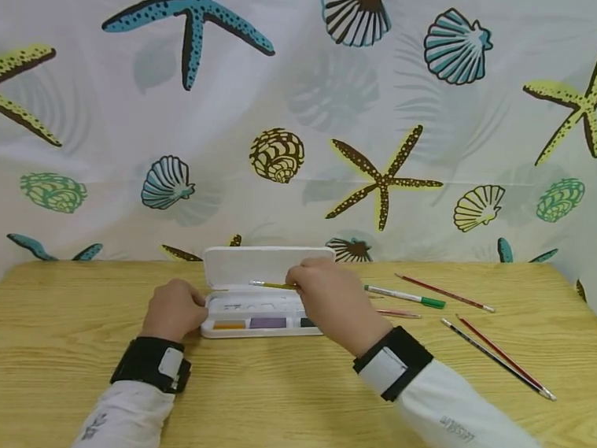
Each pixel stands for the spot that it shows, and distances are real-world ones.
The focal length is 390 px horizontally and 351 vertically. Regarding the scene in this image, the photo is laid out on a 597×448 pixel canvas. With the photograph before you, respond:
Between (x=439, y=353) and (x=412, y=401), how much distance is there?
0.716 ft

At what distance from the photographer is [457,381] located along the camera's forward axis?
1.196ft

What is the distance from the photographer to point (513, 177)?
2.084 ft

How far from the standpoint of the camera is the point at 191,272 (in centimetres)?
73.5

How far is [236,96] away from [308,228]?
26.6 centimetres

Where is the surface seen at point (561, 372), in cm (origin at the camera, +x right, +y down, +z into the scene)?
(38.0, 23.8, 52.9)

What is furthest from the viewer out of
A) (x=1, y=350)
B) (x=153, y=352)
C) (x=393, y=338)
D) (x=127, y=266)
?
(x=127, y=266)

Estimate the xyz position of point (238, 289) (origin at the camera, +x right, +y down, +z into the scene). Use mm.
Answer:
(-97, 119, 657)

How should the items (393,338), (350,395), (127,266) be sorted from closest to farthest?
1. (393,338)
2. (350,395)
3. (127,266)

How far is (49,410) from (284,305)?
1.053 ft

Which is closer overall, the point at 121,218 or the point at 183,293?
the point at 183,293

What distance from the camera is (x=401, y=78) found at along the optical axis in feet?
1.750

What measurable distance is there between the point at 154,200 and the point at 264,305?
245 mm

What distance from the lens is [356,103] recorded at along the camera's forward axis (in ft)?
1.810

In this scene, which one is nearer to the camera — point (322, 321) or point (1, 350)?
point (322, 321)

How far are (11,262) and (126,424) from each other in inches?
18.20

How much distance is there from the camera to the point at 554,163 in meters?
0.617

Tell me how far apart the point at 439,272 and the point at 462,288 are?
0.056 meters

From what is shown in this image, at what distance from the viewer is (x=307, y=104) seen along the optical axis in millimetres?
554

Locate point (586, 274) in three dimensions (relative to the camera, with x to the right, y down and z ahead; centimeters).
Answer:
(51.1, 9.9, 64.9)

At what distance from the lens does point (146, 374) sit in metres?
0.431

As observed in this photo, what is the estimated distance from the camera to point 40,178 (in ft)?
1.986

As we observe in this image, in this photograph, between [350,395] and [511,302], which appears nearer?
[350,395]
